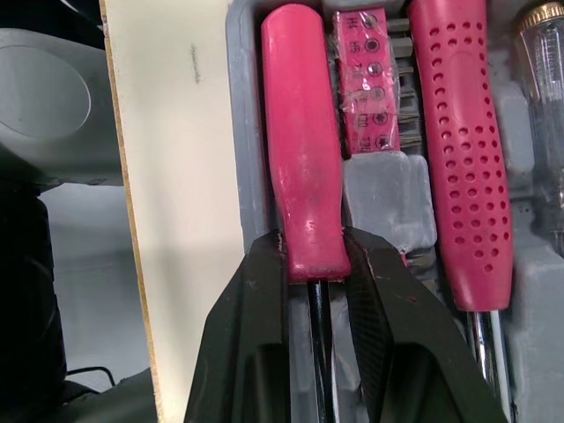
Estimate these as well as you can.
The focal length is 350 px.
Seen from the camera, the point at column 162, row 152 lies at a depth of 12.3 cm.
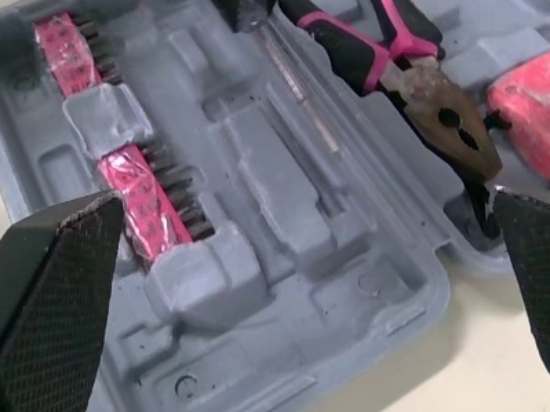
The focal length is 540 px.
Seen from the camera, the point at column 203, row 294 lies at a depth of 17.8 cm.
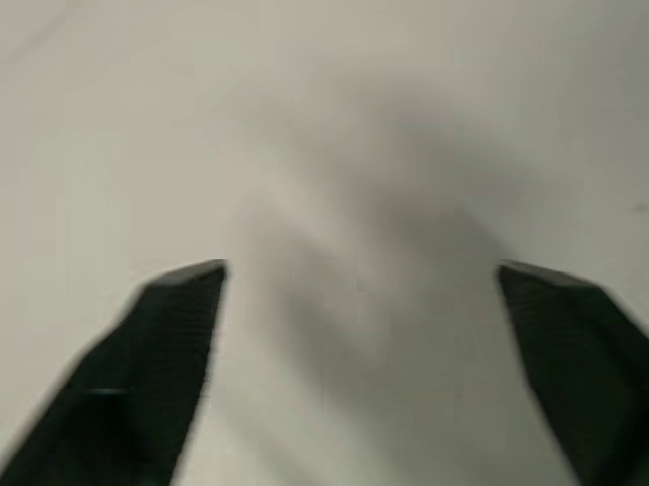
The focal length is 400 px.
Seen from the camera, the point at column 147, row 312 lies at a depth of 6.7 cm.
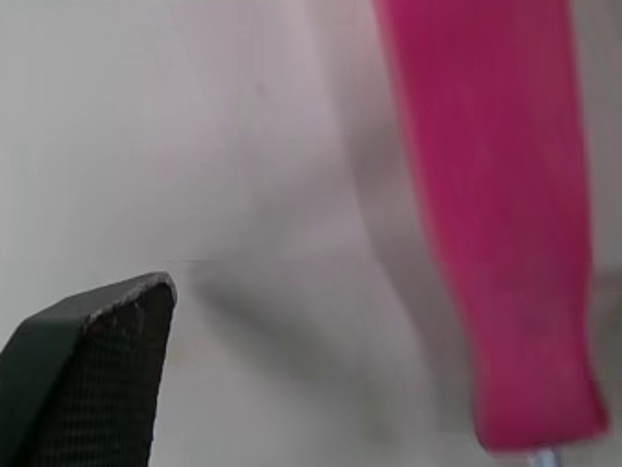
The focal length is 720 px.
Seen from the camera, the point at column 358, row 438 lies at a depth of 10.9 cm.
